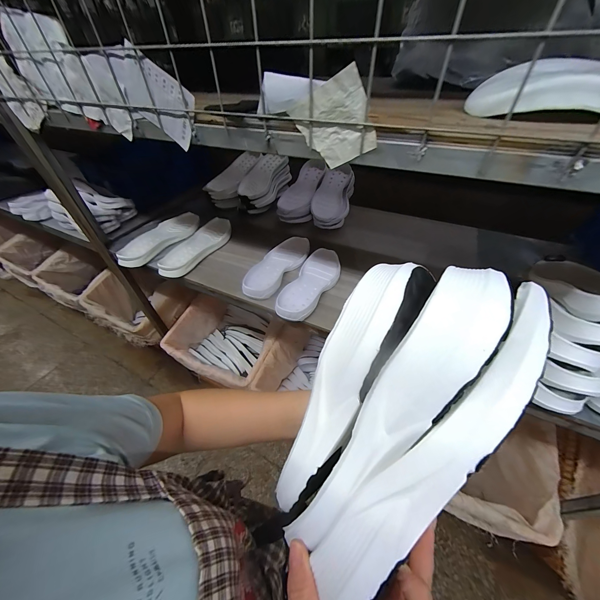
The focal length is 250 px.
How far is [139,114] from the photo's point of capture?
0.415m

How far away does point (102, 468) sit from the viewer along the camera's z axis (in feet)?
0.623

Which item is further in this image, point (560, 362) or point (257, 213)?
point (257, 213)

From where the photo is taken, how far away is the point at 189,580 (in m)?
0.177

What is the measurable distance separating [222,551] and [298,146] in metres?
0.438

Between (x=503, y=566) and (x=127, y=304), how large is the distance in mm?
2094

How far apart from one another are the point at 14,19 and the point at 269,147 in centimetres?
47.7

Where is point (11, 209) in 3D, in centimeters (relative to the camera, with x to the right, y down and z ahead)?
(-118.2, -36.9, 103.5)

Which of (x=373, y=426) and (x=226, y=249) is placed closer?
(x=373, y=426)

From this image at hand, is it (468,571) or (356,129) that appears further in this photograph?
(468,571)

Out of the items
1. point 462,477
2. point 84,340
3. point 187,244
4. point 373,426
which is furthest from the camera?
point 84,340

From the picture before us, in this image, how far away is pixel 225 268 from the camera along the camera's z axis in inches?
30.27

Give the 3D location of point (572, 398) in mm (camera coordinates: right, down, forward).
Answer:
(444, 161, 412)

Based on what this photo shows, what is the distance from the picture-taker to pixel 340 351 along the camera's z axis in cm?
18.2

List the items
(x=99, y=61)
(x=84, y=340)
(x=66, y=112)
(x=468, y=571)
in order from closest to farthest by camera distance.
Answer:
(x=99, y=61), (x=66, y=112), (x=468, y=571), (x=84, y=340)

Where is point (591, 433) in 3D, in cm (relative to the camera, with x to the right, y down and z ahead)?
(50.1, 23.0, 43.5)

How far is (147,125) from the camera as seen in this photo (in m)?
0.427

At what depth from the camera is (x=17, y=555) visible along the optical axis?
131 mm

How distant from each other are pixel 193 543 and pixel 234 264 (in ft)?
2.186

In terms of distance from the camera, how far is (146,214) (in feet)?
3.328

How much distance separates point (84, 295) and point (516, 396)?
1.782 metres

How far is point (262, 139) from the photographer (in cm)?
35.4

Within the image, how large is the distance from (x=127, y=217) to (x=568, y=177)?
3.929 feet
